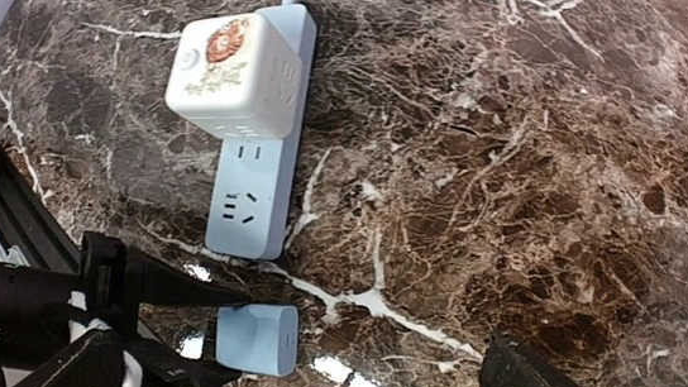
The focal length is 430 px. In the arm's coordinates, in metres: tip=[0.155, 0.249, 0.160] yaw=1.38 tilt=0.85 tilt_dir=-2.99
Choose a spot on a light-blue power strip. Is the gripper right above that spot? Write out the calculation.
Light-blue power strip: pixel (248, 218)
Spot straight below the gripper: (400, 317)
Offset right in the picture: about -0.084 m
Offset up in the picture: about 0.061 m
Picture right, in the arm's axes = (cos(yaw), sin(yaw)) = (cos(1.38), sin(1.38)) = (0.190, 0.982)
Picture up, in the arm's axes = (-sin(yaw), cos(yaw)) = (-0.982, 0.190)
Move = offset right * picture right + offset up * picture up = -0.084 * (0.190, 0.982) + 0.061 * (-0.982, 0.190) = (-0.076, -0.071) m
New position = tip + move = (0.155, 0.249) + (-0.076, -0.071) = (0.079, 0.178) m
Length of the move = sqrt((-0.076)^2 + (-0.071)^2) = 0.104 m
Lined up (within 0.02 m)? 0.104 >= 0.02, so no
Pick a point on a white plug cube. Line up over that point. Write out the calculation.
White plug cube: pixel (233, 85)
Spot straight below the gripper: (400, 317)
Offset right in the picture: about -0.063 m
Offset up in the picture: about 0.117 m
Picture right, in the arm's axes = (cos(yaw), sin(yaw)) = (cos(1.38), sin(1.38)) = (0.190, 0.982)
Picture up, in the arm's axes = (-sin(yaw), cos(yaw)) = (-0.982, 0.190)
Move = offset right * picture right + offset up * picture up = -0.063 * (0.190, 0.982) + 0.117 * (-0.982, 0.190) = (-0.127, -0.040) m
New position = tip + move = (0.155, 0.249) + (-0.127, -0.040) = (0.028, 0.209) m
Length of the move = sqrt((-0.127)^2 + (-0.040)^2) = 0.133 m
Lined up before the move (within 0.02 m)? 0.133 >= 0.02, so no
